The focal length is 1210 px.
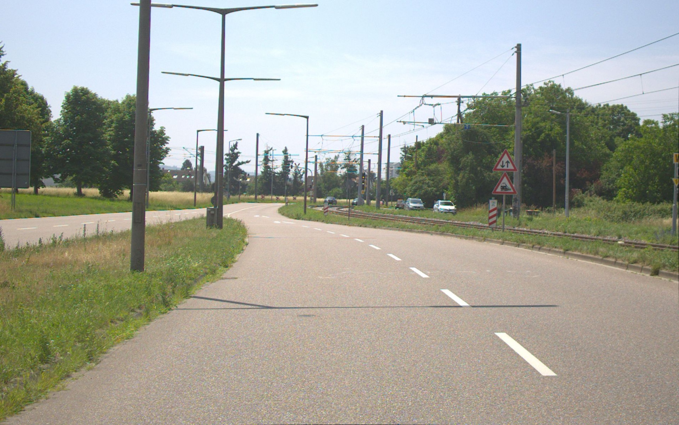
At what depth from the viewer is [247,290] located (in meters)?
18.7

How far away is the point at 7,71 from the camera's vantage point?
70.2 meters

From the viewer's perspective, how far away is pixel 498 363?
10.6 metres

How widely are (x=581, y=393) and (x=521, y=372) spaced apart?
1050mm

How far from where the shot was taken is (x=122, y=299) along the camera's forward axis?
47.0 feet

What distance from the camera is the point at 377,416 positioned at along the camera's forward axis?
26.6 ft

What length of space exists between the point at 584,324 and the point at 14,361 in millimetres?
6791

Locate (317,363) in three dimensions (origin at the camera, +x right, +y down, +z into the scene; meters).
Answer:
(-0.18, 1.35, 10.66)

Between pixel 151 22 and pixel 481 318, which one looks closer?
pixel 481 318

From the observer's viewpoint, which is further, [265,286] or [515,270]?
[515,270]

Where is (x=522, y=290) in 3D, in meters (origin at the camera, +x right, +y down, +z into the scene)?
(2.82, 1.24, 18.43)

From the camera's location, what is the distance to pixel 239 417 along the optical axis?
8160 mm

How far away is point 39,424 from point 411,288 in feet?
37.4

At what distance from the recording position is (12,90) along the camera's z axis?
69590 mm

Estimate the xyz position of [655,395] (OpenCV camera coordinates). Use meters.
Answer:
(2.38, 1.38, 9.05)

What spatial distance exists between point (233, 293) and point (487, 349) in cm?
716

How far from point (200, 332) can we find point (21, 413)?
15.6 ft

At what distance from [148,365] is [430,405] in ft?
9.83

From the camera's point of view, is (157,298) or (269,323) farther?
(157,298)

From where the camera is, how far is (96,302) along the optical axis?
46.1ft

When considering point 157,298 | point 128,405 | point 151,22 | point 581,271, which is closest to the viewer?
point 128,405

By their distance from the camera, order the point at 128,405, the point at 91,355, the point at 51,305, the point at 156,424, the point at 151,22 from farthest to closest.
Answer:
the point at 151,22
the point at 51,305
the point at 91,355
the point at 128,405
the point at 156,424

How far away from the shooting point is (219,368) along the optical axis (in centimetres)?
1031
